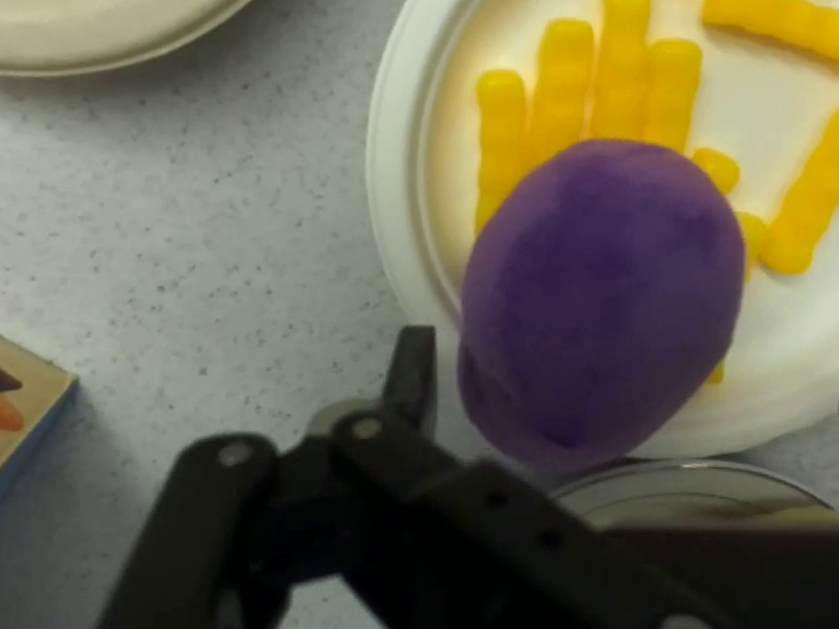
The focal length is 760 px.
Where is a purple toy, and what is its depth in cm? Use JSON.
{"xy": [601, 291], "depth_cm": 14.6}
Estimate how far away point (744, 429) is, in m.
0.23
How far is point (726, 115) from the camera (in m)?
0.20
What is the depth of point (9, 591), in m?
0.26
